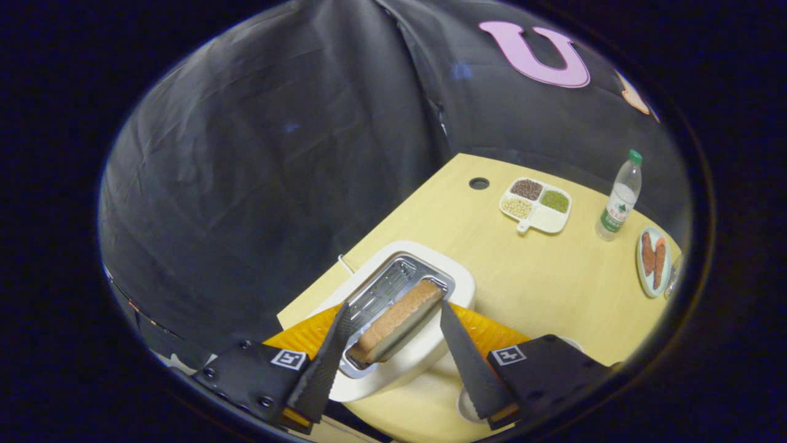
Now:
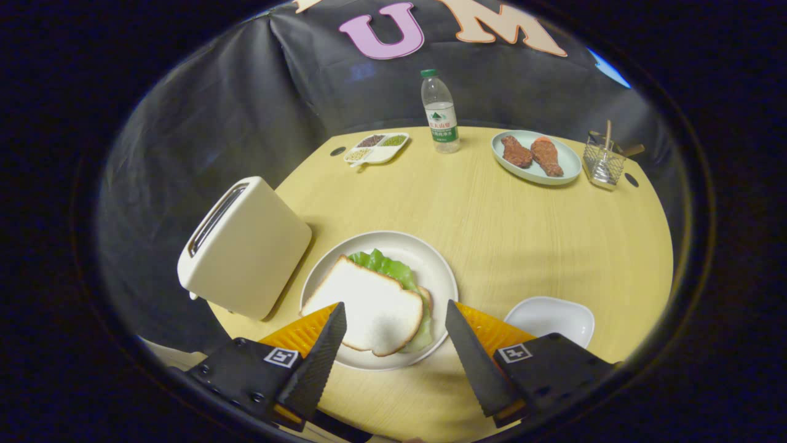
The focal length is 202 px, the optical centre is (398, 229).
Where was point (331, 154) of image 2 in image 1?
[470, 184]
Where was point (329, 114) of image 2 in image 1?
[462, 124]
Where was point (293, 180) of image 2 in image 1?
[423, 207]
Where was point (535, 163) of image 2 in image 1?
[652, 272]
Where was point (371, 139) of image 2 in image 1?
[526, 186]
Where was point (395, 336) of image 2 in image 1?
hidden
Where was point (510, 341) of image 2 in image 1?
on the gripper
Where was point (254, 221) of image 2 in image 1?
[442, 345]
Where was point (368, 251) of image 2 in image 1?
hidden
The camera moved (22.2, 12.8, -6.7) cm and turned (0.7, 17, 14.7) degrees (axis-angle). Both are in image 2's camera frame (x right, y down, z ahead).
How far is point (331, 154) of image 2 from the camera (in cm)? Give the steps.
Match in image 1: (470, 184)
Lens distortion: too large to triangulate
Depth ~ 60.0 cm
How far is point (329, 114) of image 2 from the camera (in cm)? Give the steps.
Match in image 1: (462, 124)
Lens distortion: too large to triangulate
Depth ~ 69.7 cm
